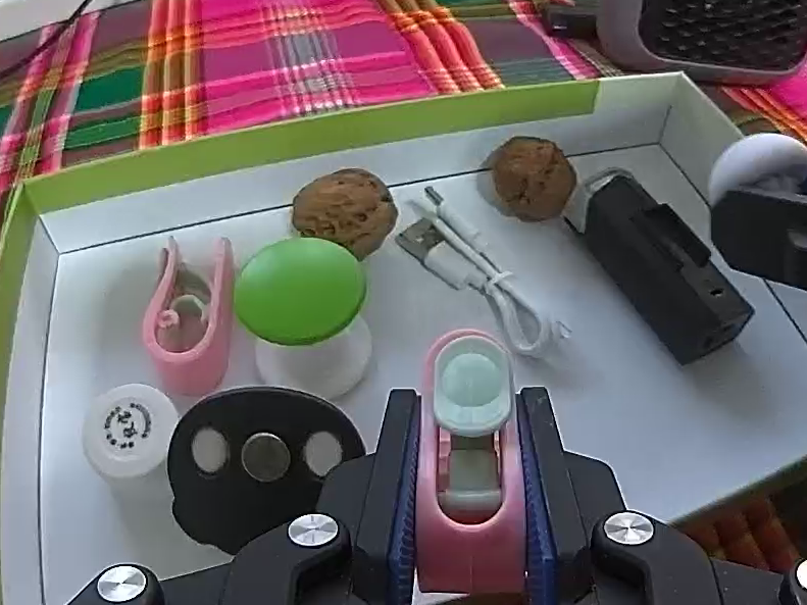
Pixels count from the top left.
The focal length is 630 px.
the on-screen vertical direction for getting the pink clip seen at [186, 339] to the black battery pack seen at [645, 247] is up
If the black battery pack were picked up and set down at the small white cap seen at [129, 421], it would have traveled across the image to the left.
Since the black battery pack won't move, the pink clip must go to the right in the image to meet it.
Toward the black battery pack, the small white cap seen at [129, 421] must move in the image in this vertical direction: up.
